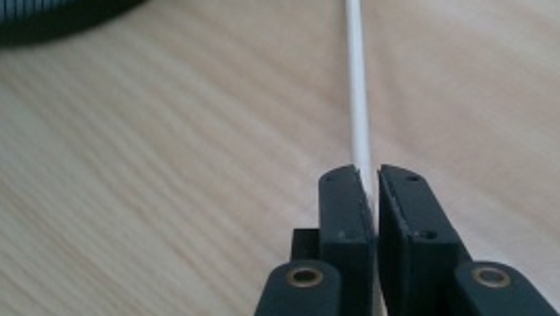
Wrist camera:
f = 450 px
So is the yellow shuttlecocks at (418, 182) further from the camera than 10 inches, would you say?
No yellow shuttlecocks visible.
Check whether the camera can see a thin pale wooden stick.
Yes.
